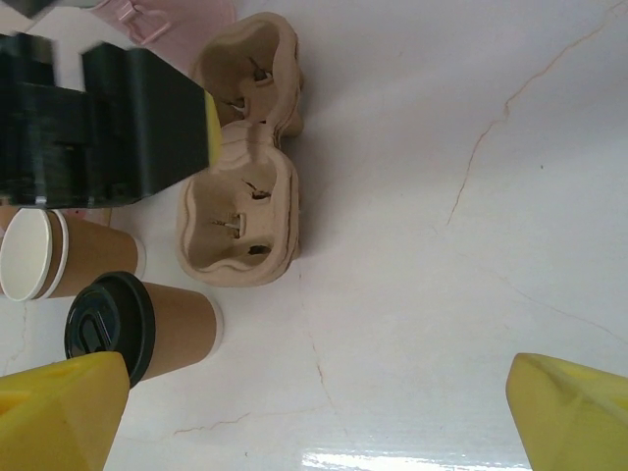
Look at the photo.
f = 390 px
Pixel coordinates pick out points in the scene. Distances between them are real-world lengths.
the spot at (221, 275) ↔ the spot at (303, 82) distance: 184 mm
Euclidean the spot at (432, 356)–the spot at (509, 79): 189 mm
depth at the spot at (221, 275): 278 mm
